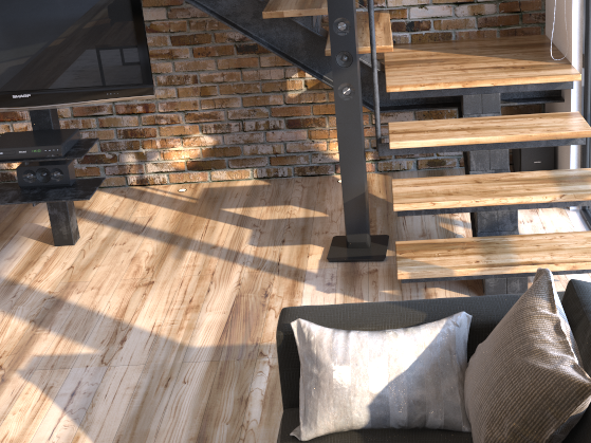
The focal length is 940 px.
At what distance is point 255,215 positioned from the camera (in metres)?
4.89

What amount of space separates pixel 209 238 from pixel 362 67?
1134mm

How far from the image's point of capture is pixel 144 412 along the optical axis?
3298 mm

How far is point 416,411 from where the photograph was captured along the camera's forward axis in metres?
2.37

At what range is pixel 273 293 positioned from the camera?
4.05 meters

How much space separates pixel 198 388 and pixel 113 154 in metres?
2.32

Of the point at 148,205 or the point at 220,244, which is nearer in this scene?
the point at 220,244

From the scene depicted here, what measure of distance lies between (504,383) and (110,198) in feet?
11.7

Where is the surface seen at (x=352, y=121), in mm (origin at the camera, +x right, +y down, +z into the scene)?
(250, -440, 4082)

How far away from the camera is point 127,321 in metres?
3.93

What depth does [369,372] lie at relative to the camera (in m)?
2.38

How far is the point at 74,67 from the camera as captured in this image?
13.9 feet

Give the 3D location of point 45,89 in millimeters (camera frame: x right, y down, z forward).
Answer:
(-1123, -598, 4292)

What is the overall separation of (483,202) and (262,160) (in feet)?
5.94

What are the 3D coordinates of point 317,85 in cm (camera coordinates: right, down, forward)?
(12, -75, 515)

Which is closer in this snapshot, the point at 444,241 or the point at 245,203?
the point at 444,241

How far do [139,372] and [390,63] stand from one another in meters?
2.00

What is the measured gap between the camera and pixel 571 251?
3729 mm

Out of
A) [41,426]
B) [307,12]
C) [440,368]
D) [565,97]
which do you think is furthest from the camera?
[565,97]

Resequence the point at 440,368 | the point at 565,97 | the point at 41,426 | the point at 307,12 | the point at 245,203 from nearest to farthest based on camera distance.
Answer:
the point at 440,368, the point at 41,426, the point at 307,12, the point at 565,97, the point at 245,203

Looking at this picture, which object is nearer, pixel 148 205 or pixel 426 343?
pixel 426 343

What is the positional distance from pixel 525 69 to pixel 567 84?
0.66 feet

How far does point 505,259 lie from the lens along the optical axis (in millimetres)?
3714
